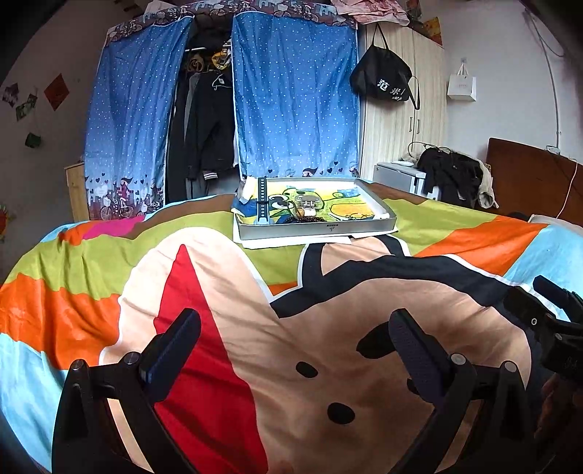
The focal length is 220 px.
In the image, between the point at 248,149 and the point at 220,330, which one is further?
the point at 248,149

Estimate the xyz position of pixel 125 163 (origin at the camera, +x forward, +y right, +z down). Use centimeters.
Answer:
(91.0, -91.5, -44.8)

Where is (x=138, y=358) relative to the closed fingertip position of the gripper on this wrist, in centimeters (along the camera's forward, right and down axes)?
(-6.8, -5.9, 0.9)

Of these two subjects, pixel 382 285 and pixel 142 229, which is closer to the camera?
pixel 382 285

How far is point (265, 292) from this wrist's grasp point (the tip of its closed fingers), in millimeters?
239

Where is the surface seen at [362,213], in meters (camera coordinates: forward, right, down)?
(0.526, 0.169, -0.079)

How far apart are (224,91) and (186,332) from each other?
4.072 ft

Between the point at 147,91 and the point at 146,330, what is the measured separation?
3.857ft

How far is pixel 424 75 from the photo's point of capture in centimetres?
94.8

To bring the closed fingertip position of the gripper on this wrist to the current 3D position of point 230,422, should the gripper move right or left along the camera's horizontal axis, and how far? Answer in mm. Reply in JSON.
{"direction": "left", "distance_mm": 63}

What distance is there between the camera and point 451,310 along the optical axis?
0.971ft

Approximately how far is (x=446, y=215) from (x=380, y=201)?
234 mm

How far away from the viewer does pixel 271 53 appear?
0.828m

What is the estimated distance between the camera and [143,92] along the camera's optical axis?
2.480 feet

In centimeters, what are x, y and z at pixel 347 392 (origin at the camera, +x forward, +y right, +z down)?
(21.1, 6.3, 16.9)

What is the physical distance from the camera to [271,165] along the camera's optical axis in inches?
43.25

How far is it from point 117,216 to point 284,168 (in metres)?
1.018

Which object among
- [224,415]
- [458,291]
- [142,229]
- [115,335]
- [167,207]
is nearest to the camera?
[224,415]

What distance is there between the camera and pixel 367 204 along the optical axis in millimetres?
571

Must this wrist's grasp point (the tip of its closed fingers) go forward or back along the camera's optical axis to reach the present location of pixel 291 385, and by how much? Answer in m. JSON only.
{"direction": "forward", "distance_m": 0.075}

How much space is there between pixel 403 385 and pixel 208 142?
121.1 cm

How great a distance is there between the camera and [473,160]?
0.758 meters

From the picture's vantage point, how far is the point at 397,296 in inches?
13.53

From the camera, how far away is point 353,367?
25.5cm

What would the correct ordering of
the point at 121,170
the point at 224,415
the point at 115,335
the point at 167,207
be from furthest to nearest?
the point at 121,170, the point at 167,207, the point at 115,335, the point at 224,415

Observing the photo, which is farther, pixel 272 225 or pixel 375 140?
pixel 375 140

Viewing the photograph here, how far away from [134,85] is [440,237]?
147.6cm
